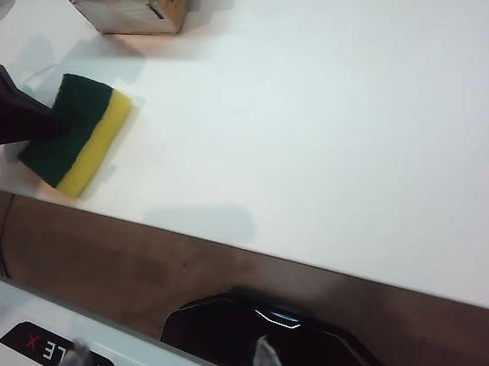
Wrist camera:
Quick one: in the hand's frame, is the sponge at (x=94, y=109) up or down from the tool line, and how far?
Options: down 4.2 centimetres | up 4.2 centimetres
down 4.2 centimetres

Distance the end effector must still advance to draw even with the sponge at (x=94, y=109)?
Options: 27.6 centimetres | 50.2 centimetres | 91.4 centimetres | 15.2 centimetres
27.6 centimetres

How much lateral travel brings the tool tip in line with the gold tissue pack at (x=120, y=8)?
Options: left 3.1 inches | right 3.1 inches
left 3.1 inches

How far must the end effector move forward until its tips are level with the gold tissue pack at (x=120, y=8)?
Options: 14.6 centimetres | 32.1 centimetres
32.1 centimetres

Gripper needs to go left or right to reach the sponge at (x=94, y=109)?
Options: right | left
left

